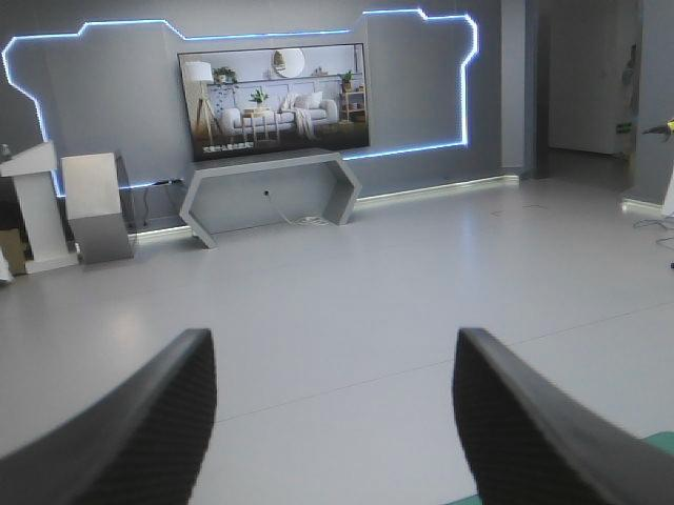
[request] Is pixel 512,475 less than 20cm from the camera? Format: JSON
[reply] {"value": true}
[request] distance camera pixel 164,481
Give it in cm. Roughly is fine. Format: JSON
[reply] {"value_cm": 9}
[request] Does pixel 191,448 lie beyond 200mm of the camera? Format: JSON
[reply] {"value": false}
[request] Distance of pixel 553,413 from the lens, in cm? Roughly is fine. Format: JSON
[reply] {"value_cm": 8}
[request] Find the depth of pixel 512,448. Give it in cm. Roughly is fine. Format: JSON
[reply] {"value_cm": 9}
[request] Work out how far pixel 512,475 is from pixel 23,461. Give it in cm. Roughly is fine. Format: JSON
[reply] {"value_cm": 7}
